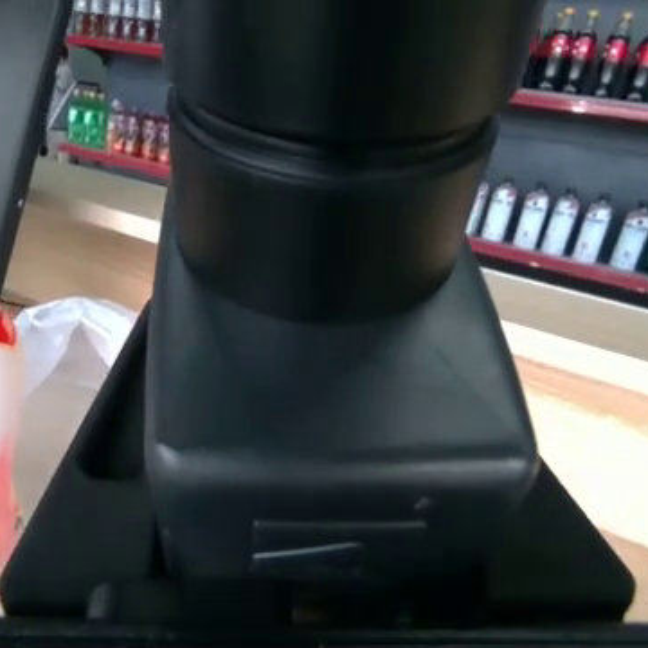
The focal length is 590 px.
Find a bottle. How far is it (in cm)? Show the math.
Pixel: (639, 218)
Endpoints: (621, 268), (646, 202)
Span in the image = √((646 - 621)² + (268 - 202)²) = 71 px
Physical span ≈ 17.2 cm
Distance = focal length × physical span / span in the image = 590 × 17.2 / 71 = 142.9 cm
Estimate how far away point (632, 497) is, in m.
0.431
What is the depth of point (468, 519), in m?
0.061
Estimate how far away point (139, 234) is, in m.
0.474
